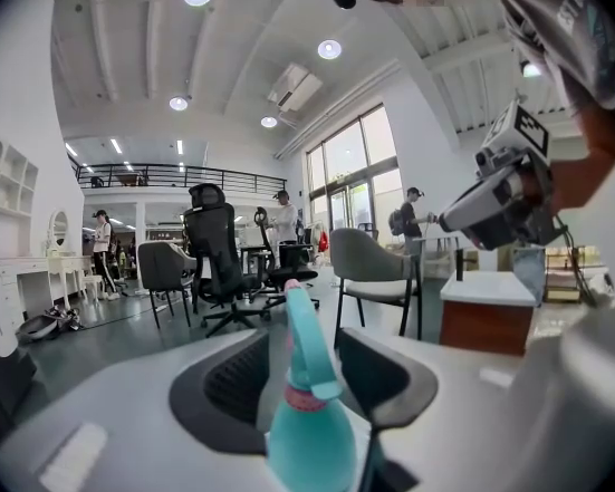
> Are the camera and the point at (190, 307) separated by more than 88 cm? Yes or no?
yes
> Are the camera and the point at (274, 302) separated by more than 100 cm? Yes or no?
yes
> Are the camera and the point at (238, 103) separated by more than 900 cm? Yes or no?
no
